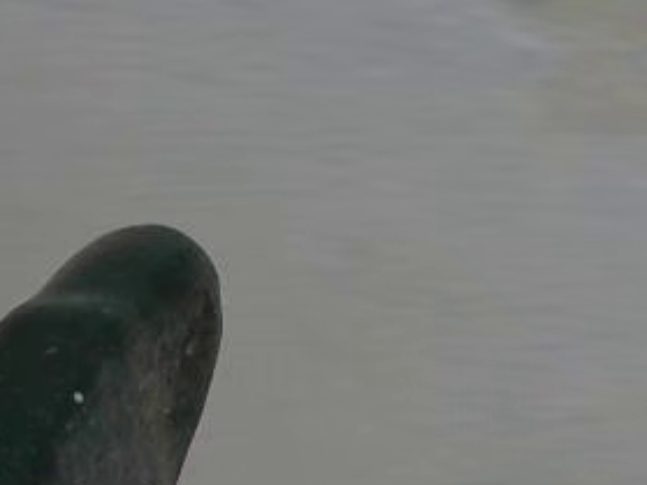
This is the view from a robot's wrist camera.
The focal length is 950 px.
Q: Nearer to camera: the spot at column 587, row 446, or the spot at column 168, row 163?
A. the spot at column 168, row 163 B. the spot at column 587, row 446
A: A
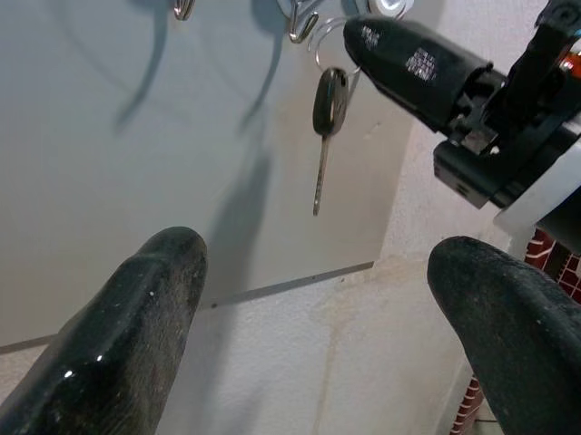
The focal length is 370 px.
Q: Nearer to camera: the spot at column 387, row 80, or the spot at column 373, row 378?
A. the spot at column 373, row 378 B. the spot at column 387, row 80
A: B
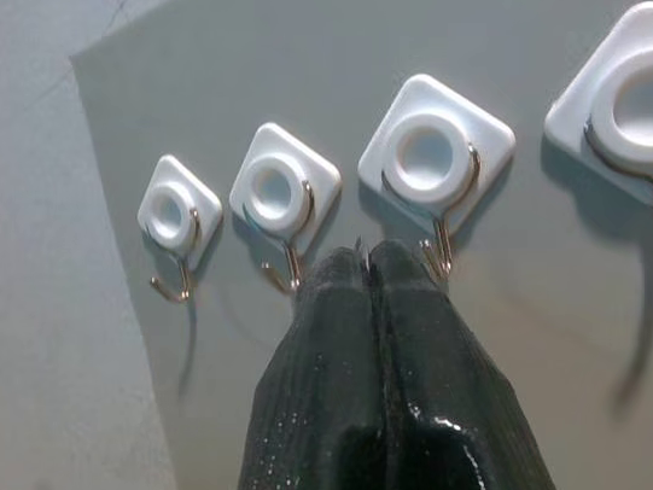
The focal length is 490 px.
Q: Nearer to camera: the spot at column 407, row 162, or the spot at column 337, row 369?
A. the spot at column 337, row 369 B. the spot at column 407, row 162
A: A
